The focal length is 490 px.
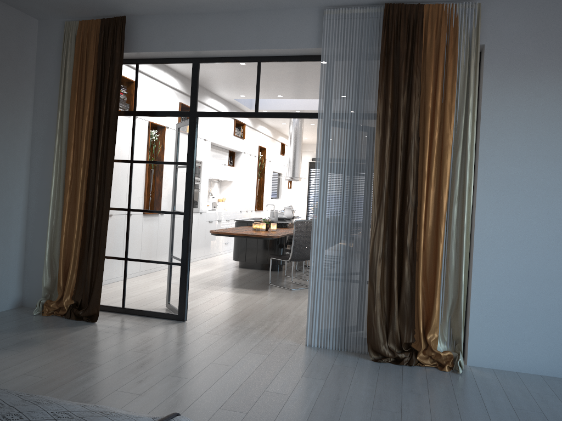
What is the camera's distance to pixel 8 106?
4.90 m

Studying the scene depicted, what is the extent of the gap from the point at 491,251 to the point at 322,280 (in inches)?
56.6

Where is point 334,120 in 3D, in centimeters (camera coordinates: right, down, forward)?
(48, -69, 435)

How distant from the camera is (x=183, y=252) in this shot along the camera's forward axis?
4973 mm

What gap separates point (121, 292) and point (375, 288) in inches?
107

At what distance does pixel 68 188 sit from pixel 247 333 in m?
2.32

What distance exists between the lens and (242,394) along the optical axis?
322 centimetres

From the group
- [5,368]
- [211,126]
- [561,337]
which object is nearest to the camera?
[5,368]

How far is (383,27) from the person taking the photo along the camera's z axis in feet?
13.7

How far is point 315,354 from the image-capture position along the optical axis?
163 inches

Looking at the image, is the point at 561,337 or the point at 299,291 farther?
the point at 299,291

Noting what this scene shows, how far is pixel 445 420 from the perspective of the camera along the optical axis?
9.81 ft

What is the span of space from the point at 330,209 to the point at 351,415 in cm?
183

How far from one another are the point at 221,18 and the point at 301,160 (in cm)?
702

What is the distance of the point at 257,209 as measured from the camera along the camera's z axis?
537 inches

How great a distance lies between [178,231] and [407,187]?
2.35 meters

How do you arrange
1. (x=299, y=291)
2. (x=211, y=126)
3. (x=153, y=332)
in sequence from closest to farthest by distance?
(x=153, y=332) → (x=299, y=291) → (x=211, y=126)

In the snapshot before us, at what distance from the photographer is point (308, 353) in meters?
4.16

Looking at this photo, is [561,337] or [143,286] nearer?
[561,337]

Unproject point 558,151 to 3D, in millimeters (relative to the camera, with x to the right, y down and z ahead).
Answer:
(2246, -374, 3931)

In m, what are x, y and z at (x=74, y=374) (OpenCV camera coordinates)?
(-1.44, 1.23, 3.39)

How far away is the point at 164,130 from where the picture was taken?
506 centimetres

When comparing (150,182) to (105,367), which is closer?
(105,367)
